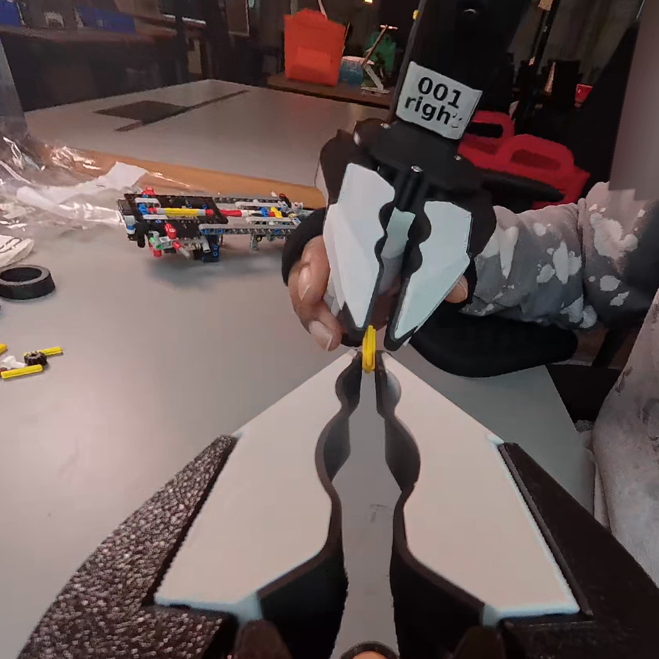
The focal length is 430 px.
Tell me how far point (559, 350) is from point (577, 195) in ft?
2.563

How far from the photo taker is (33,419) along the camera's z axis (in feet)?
0.945

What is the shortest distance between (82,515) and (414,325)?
204 mm

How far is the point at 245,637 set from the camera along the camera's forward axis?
0.175 ft

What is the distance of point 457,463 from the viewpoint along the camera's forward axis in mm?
84

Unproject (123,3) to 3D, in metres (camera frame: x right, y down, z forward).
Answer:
(-1.542, -2.429, 3.984)

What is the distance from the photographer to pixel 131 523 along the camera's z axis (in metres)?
0.075

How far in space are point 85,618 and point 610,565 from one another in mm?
80

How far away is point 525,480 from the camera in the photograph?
0.078 m

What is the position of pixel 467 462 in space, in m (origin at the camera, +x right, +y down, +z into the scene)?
(0.029, 0.028, 0.084)

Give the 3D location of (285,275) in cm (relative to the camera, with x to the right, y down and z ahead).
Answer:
(-2.3, -2.6, 24.9)

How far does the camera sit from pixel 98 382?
0.325 m

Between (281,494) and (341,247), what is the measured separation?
11.8cm

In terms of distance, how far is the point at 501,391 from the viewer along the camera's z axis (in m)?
0.353

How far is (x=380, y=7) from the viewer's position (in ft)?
17.657

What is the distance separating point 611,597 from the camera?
0.179 ft

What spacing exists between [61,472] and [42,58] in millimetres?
2949
